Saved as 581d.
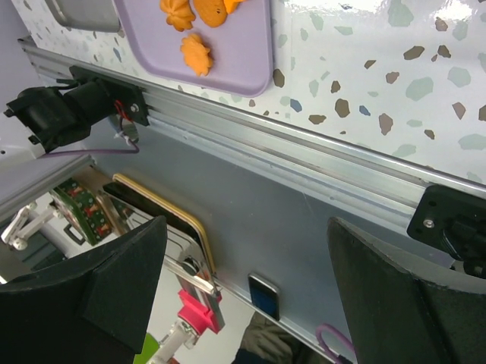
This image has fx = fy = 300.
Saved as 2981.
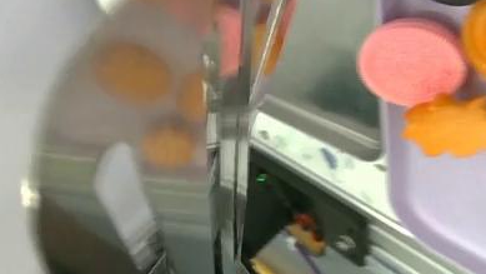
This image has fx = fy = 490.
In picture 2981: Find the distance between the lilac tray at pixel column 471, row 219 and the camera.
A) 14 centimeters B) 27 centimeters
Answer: B
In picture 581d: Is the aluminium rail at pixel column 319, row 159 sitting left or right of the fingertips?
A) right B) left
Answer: A
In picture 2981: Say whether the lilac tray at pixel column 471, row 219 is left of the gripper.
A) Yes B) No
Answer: B
